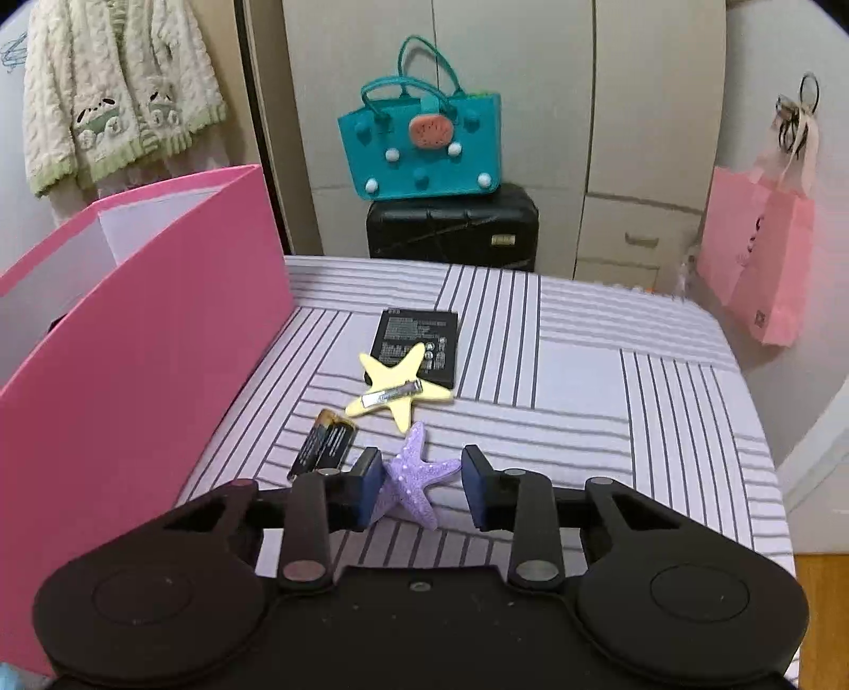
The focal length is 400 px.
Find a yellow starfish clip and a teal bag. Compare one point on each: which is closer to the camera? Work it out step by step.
Yellow starfish clip: pixel (384, 377), depth: about 20.7 cm
Teal bag: pixel (431, 145), depth: about 66.5 cm
Comparison: 20.7 < 66.5
Closer: yellow starfish clip
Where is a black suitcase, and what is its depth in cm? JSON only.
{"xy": [493, 229], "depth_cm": 74.8}
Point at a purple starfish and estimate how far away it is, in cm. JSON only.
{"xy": [411, 475], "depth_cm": 16.3}
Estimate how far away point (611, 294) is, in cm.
27.9
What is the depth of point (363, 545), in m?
0.157
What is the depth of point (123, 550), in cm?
5.1
